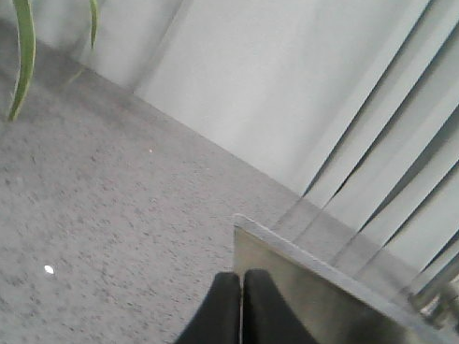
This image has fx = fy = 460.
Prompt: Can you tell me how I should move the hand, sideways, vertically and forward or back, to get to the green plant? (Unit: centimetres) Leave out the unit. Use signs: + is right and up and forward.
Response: (-15.9, 5.2, 27.3)

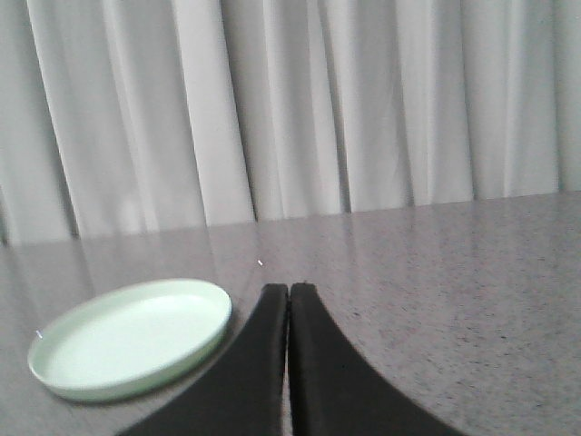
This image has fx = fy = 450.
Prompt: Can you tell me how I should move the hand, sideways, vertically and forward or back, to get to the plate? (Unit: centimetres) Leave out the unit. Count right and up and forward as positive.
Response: (-15.1, -21.7, 27.2)

